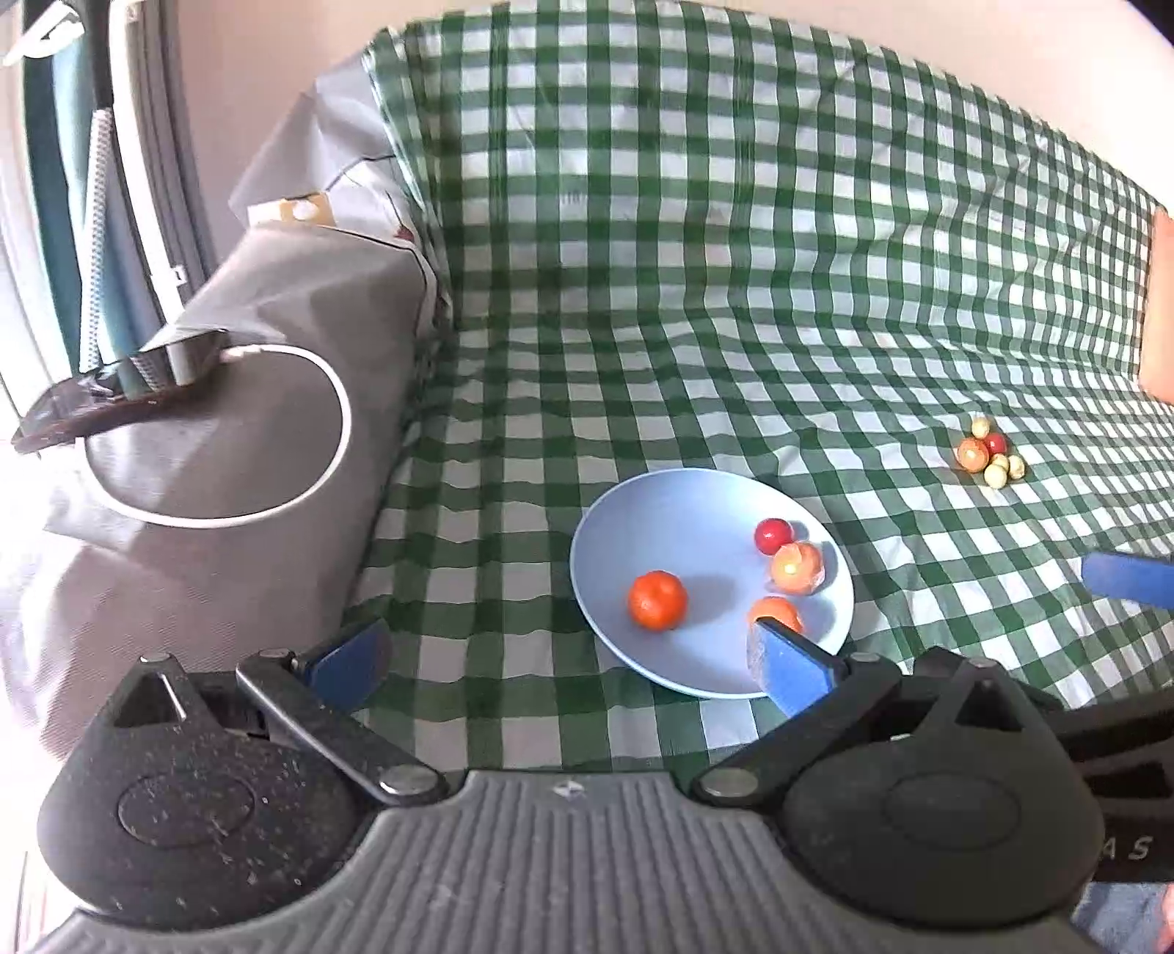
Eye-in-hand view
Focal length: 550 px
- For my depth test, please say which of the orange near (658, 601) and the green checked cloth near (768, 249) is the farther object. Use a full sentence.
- Between the green checked cloth near (768, 249) and the orange near (658, 601), the one that lies farther from the camera is the green checked cloth.
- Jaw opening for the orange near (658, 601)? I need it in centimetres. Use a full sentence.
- Edge to edge, the orange near (658, 601) spans 4cm.
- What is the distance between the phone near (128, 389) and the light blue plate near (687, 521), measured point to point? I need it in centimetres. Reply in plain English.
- Straight-line distance, the phone near (128, 389) to the light blue plate near (687, 521): 38cm.
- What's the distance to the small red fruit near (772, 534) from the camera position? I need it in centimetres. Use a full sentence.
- Measured from the camera, the small red fruit near (772, 534) is 36cm away.
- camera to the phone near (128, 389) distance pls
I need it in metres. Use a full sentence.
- From the viewpoint of this photo, the phone near (128, 389) is 0.22m away.
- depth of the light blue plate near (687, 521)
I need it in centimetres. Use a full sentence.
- Measured from the camera, the light blue plate near (687, 521) is 39cm away.
